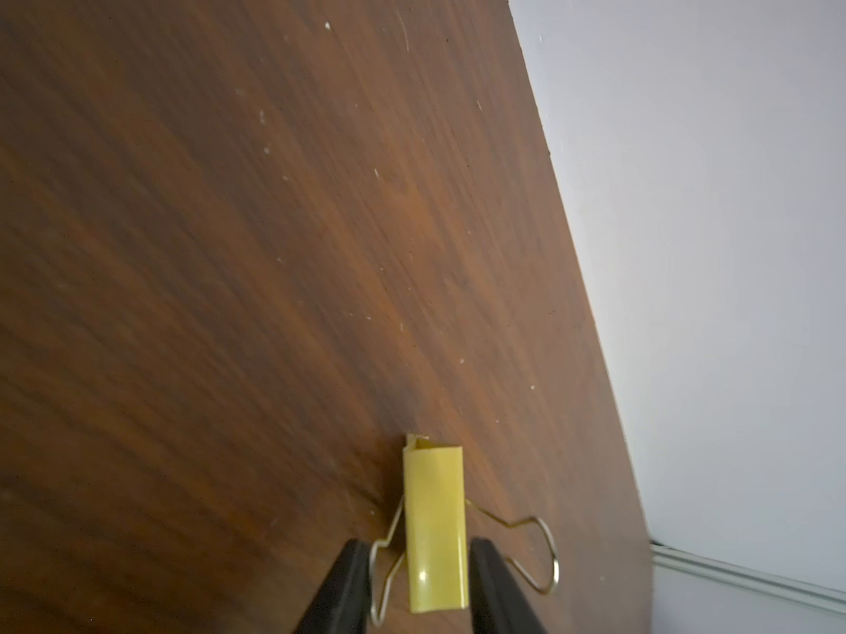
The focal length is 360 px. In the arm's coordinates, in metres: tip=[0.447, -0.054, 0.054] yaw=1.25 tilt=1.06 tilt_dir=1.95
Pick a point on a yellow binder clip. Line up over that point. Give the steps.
Yellow binder clip: at (433, 505)
Where the gripper would land: (333, 518)
Offset right in the picture ≈ 0.020 m
Offset up in the picture ≈ 0.003 m
Picture right, in the arm's axes = (cos(yaw), sin(yaw)) = (cos(1.25), sin(1.25)) = (0.315, 0.949)
Picture up, in the arm's axes = (-sin(yaw), cos(yaw)) = (-0.949, 0.315)
Move = offset right * picture right + offset up * picture up = 0.020 * (0.315, 0.949) + 0.003 * (-0.949, 0.315) = (0.003, 0.020) m
New position = tip + move = (0.447, -0.054) + (0.003, 0.020) = (0.450, -0.034) m
Length of the move = sqrt(0.003^2 + 0.020^2) = 0.02022 m
Lined up to begin with (within 0.02 m)? 0.02022 >= 0.02, so no
